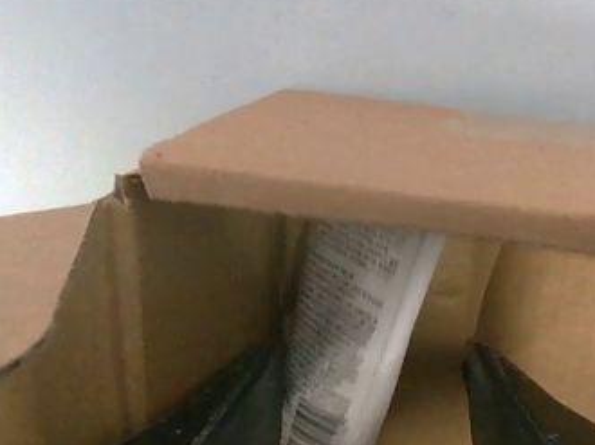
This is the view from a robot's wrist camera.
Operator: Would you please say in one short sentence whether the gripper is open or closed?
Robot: The gripper is open.
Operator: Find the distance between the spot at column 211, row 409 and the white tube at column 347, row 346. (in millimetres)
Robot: 30 millimetres.
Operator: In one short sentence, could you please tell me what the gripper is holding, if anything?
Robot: The gripper isn't holding anything.
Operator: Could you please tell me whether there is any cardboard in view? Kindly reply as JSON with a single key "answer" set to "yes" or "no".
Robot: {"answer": "yes"}
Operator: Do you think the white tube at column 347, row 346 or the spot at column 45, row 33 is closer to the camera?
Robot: The white tube at column 347, row 346.
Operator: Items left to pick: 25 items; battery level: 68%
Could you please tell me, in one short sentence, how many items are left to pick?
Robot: There are 25 items left to pick.
